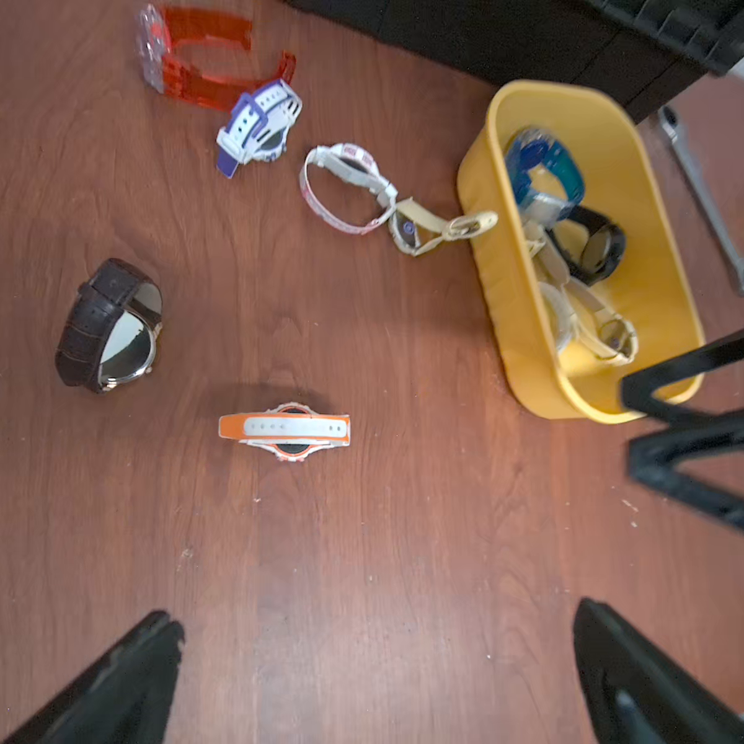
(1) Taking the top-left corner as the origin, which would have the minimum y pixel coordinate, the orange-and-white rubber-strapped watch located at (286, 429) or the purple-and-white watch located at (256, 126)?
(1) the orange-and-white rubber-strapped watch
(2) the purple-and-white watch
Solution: (2)
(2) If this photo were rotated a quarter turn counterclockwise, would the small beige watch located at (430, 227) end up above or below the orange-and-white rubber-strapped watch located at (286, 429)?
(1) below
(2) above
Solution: (2)
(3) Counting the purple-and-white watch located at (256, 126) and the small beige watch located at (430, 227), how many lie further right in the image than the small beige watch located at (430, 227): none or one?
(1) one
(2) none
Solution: (2)
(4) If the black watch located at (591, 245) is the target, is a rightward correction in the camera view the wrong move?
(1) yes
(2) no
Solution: (2)
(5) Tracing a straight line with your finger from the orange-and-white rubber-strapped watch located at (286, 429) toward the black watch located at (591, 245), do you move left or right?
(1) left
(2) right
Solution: (2)
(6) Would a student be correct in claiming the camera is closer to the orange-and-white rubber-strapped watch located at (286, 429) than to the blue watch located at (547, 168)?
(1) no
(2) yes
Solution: (2)
